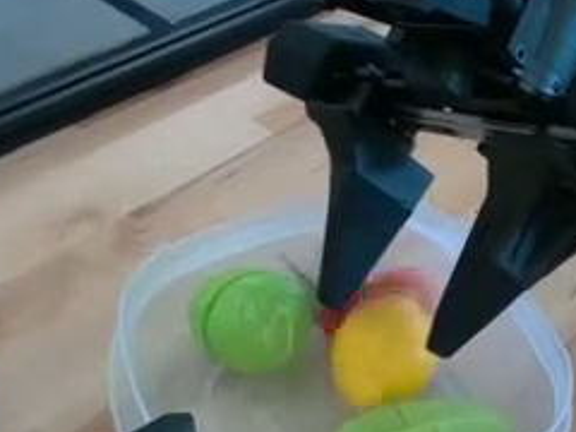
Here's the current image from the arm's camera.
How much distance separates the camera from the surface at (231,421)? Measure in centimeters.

roughly 34 cm

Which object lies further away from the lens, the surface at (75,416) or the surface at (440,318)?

the surface at (75,416)

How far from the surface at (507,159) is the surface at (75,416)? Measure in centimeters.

roughly 22 cm

